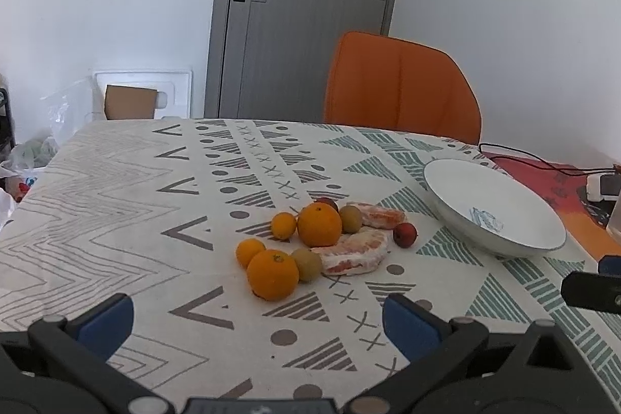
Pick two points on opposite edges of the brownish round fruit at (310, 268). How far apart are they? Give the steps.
True span ≈ 2.6 cm
Endpoints: (303, 248), (314, 279)
Span in the image = sqrt((314 - 303)^2 + (279 - 248)^2) = 33 px
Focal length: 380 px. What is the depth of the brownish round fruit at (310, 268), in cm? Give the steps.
Distance from the camera = focal length * true span / span in the image = 380 * 2.6 / 33 = 29.9 cm
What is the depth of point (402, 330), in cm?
11.7
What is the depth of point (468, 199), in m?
0.443
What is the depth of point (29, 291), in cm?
23.8
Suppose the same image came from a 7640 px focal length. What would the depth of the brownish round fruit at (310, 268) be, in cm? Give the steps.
Distance from the camera = focal length * true span / span in the image = 7640 * 2.6 / 33 = 601.9 cm
